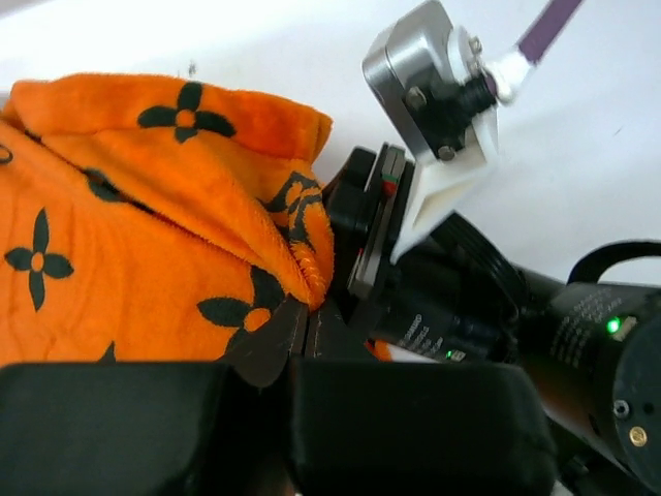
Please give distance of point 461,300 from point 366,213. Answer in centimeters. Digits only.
5.7
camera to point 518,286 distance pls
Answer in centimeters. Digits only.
16.2
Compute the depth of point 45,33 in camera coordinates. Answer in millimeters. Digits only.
450
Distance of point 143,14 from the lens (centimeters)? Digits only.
44.9
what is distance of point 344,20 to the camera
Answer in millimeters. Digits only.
443
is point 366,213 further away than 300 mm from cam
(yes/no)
no
